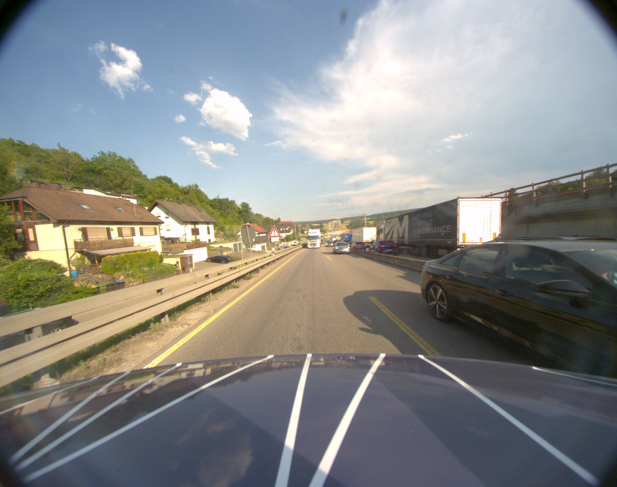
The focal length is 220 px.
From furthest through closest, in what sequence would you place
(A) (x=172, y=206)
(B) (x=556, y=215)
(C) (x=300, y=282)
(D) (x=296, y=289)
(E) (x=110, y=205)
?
(A) (x=172, y=206) > (E) (x=110, y=205) > (B) (x=556, y=215) > (C) (x=300, y=282) > (D) (x=296, y=289)

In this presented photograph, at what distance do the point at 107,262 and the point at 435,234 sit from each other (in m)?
30.3

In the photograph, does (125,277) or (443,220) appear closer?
(443,220)

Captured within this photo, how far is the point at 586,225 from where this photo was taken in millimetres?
13493

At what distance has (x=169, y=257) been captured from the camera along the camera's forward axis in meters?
30.1

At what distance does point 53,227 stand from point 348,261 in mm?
28831

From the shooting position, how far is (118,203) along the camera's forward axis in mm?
30395

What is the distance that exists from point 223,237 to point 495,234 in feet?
208

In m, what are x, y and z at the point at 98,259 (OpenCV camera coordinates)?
(-23.85, 1.49, 24.47)

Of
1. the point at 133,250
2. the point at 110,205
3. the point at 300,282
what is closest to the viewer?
the point at 300,282

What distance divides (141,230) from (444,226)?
35804 mm

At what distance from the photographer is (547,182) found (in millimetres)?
14524

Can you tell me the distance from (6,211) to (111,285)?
32.4 ft

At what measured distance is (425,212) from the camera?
56.3ft

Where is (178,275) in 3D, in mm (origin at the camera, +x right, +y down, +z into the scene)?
(-16237, 3736, 26892)

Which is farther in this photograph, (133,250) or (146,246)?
(146,246)

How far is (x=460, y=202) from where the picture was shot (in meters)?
12.9

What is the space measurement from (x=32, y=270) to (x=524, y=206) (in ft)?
125

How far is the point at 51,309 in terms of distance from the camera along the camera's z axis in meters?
12.6

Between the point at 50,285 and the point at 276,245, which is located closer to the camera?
the point at 50,285

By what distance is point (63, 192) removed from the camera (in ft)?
82.5

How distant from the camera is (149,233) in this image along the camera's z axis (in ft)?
103

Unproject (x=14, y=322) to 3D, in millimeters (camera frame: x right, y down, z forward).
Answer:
(-14679, 3825, 10779)
